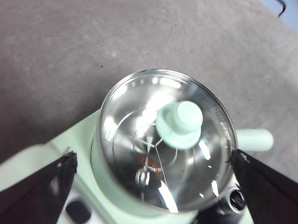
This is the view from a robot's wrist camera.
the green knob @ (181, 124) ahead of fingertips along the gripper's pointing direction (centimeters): 8.6
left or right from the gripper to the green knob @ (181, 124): right
